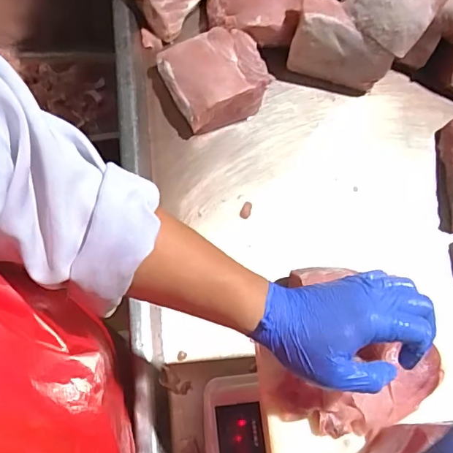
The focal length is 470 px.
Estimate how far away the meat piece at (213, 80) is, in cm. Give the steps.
Edge pixels: (171, 99), (262, 59)
Physical span ≈ 14.9 cm
Span in the image = √((262 − 171)² + (99 − 59)²) = 99 px
Distance = focal length × physical span / span in the image = 470 × 14.9 / 99 = 70.7 cm
